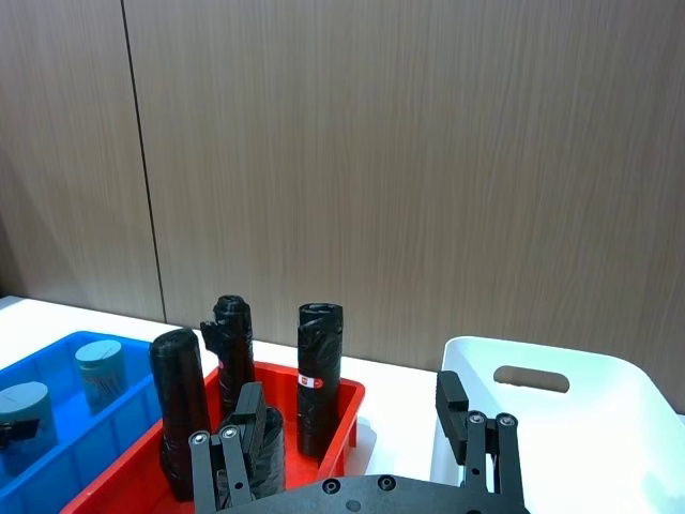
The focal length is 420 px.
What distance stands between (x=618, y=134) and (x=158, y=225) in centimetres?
65.1

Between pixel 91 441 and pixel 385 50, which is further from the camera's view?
pixel 385 50

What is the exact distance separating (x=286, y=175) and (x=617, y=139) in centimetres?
40.6

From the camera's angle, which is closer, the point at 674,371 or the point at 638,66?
the point at 638,66

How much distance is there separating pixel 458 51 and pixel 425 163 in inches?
5.19

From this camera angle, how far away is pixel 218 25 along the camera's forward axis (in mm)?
562

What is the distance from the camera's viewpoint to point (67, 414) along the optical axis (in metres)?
0.512

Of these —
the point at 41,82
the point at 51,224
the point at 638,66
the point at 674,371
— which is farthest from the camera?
the point at 51,224

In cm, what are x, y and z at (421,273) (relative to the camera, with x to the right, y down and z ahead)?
(11.1, 2.2, 58.0)

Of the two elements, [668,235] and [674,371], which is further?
[674,371]

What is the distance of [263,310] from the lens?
0.677 meters

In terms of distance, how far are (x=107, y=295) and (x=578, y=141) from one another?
0.782 meters

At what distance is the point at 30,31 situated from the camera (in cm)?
64.4

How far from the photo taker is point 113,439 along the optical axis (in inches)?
16.79

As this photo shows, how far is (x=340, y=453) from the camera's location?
40.2cm

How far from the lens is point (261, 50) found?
0.555m

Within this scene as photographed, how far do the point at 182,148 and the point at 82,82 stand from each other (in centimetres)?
19.2

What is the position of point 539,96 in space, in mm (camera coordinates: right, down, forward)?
(226, -182, 473)

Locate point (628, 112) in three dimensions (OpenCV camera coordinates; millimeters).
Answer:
(312, -157, 452)

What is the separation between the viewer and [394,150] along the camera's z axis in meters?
0.541

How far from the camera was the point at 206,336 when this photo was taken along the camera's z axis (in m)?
0.447

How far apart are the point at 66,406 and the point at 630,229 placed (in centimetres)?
71.7

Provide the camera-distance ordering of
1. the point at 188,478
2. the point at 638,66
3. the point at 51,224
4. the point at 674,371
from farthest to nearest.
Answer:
the point at 51,224 → the point at 674,371 → the point at 638,66 → the point at 188,478
